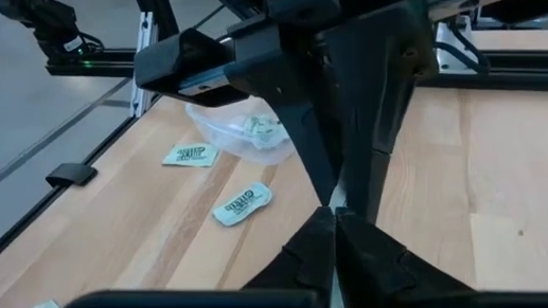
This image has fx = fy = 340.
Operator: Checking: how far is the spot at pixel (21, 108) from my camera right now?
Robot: 251.1 centimeters
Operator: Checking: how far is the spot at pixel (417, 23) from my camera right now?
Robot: 10.8 centimeters
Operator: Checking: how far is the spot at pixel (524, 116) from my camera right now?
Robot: 36.3 centimeters
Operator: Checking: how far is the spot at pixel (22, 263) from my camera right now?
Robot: 32.8 centimeters
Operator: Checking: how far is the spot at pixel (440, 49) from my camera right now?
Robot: 42.2 centimeters
